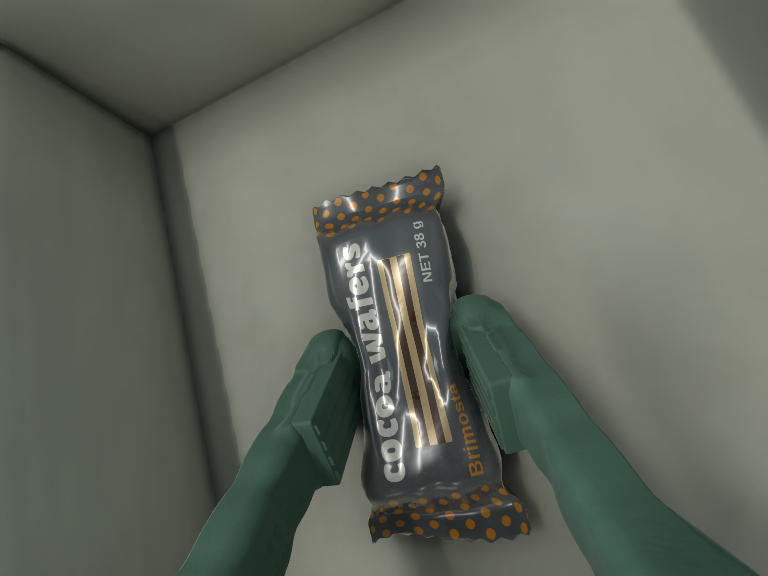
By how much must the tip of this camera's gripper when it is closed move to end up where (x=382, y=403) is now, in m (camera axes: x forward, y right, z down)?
(-0.014, -0.008, 0.012)

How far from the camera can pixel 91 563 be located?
4.39 inches

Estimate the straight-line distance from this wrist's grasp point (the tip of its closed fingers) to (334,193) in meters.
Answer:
0.07

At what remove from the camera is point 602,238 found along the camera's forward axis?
0.443 feet

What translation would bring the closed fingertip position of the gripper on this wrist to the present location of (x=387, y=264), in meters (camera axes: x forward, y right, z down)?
(-0.009, -0.007, -0.028)

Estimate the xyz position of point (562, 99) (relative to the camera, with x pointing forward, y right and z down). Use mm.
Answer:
(147, 63, -66)

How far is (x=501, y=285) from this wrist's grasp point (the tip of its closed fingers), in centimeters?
4.0

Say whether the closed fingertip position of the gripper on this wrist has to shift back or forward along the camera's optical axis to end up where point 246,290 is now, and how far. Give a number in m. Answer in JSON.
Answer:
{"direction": "forward", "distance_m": 0.037}

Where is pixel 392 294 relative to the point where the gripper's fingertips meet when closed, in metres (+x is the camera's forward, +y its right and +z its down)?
(-0.010, -0.005, -0.019)

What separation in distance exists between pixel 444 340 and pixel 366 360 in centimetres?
2.4

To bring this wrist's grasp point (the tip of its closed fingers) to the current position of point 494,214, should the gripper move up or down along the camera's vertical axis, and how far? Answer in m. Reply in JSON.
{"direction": "up", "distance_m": 0.047}

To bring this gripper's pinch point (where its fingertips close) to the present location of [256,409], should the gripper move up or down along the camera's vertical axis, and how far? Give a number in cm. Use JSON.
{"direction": "down", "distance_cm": 2.6}

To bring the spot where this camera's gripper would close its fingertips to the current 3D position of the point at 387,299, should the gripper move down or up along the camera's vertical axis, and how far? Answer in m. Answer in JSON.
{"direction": "up", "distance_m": 0.018}

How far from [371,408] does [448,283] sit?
0.140 feet

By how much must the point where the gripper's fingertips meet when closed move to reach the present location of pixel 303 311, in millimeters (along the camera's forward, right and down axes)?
(28, -39, -12)

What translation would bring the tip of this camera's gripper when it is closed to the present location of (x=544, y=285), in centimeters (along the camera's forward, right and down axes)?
(0.4, 4.5, -2.2)

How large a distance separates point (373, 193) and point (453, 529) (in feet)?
0.35

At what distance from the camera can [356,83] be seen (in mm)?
172

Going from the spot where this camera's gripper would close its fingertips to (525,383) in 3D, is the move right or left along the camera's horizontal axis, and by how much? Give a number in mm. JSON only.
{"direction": "right", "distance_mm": 23}

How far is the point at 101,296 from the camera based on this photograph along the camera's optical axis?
5.66 inches
